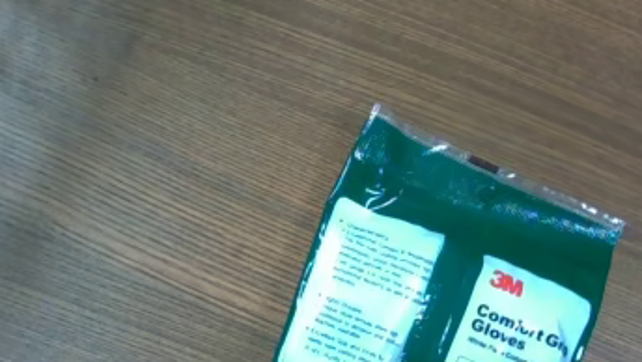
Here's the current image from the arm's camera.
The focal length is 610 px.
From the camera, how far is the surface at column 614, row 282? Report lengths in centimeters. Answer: ~30.0cm
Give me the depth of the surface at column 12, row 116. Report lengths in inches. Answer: ~10.6in
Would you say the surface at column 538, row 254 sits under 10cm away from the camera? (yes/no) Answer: No
